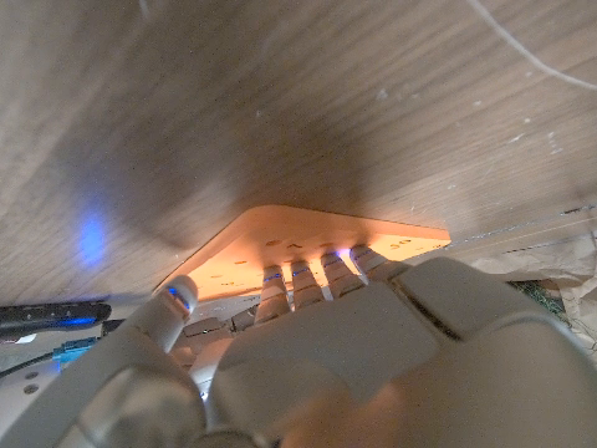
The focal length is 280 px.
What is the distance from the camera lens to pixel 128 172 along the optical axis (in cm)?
11.2

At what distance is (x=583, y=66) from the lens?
103mm

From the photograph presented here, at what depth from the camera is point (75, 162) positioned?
0.335 ft

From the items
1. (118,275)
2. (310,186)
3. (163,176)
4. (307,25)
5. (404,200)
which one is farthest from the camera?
(118,275)

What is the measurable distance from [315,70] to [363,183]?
0.080m

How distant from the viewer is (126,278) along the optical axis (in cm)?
24.5

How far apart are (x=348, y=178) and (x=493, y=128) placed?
0.226 ft

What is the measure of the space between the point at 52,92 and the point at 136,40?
30mm

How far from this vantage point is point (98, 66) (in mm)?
72

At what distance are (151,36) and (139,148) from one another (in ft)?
0.140

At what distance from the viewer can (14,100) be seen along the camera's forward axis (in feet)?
0.252

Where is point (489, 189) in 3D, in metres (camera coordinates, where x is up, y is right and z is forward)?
(0.023, 0.141, 0.203)

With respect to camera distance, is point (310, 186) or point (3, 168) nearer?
point (3, 168)

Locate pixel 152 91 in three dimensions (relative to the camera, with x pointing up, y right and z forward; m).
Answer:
(0.035, -0.042, 0.081)

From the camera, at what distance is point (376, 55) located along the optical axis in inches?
3.25

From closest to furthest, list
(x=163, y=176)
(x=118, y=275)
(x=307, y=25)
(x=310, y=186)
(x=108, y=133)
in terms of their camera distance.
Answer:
(x=307, y=25), (x=108, y=133), (x=163, y=176), (x=310, y=186), (x=118, y=275)

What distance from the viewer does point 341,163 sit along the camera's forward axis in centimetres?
13.2

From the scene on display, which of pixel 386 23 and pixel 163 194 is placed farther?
pixel 163 194

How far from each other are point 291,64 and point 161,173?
2.72 inches

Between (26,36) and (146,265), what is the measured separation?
0.182 meters

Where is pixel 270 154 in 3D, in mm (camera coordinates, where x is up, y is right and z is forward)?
(26, -11, 116)

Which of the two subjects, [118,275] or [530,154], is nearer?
[530,154]

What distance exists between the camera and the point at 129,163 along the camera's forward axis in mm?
107
